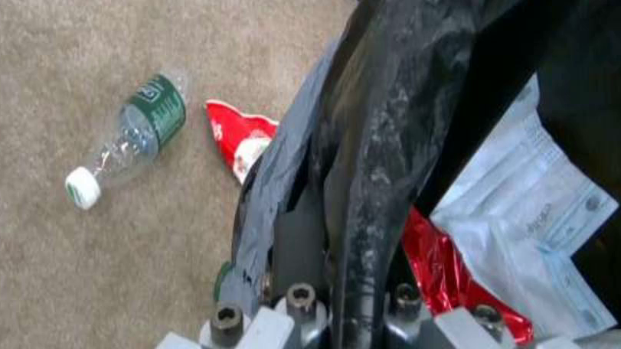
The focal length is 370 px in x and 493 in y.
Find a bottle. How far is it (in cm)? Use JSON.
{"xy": [130, 140], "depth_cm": 42.9}
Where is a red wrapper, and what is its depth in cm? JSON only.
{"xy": [241, 142], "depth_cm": 52.3}
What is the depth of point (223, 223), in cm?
51.6
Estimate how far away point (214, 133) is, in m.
0.533
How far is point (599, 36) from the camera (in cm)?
18.1
